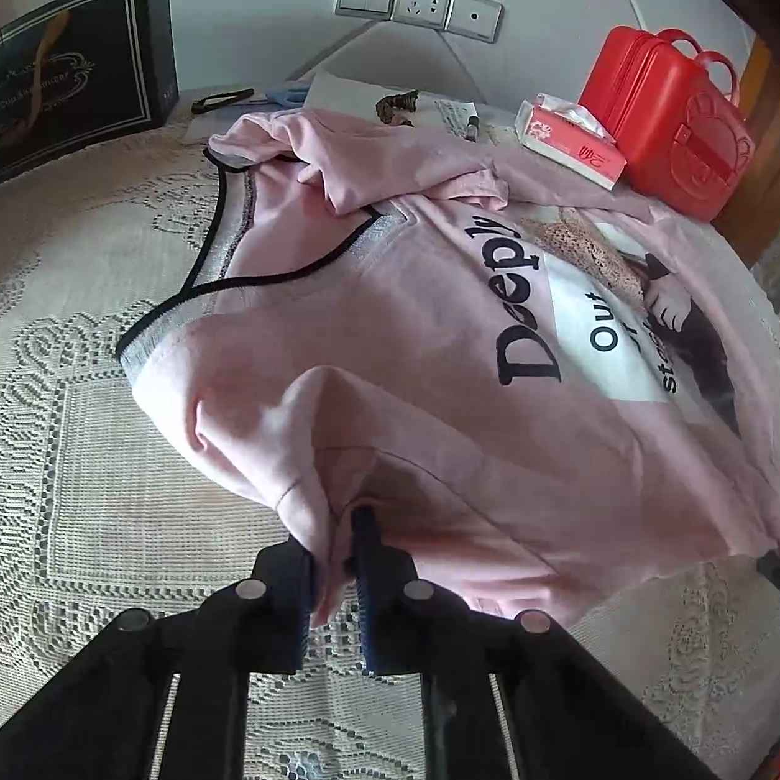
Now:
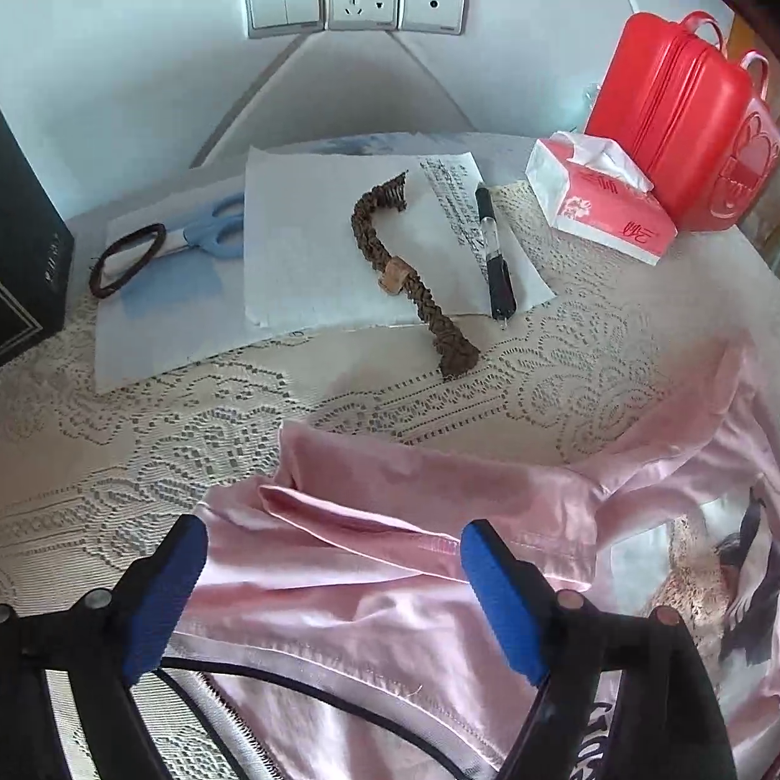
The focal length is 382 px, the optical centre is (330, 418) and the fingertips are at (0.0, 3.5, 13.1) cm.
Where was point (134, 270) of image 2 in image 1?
[228, 102]
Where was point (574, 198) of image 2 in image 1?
[537, 122]
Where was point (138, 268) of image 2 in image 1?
[231, 102]
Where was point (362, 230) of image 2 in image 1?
[381, 111]
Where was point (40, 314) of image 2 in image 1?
[153, 110]
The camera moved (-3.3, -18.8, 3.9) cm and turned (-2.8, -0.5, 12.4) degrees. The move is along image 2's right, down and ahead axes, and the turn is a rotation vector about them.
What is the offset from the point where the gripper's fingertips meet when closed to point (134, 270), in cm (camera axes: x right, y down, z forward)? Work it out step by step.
Match in image 1: (228, 102)
Lens distortion: too large to triangulate
Depth by eye ≈ 20.8 cm
Right of the camera ≈ -12.5 cm
Down from the camera ≈ -9.5 cm
From the fingertips = (right, down, depth) - fingertips = (-12.5, -9.5, 20.8) - (0.0, 3.5, 13.1) = (-12.5, -13.0, 7.7) cm
Between the fingers? no
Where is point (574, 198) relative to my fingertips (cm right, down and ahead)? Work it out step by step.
Match in image 1: (537, 122)
Lens distortion: too large to triangulate
Depth by eye ≈ 19.5 cm
Right of the camera ≈ 17.2 cm
Down from the camera ≈ -15.5 cm
From the fingertips = (right, down, depth) - fingertips = (17.2, -15.5, 19.5) - (0.0, 3.5, 13.1) = (17.2, -19.0, 6.4) cm
Between the fingers? no
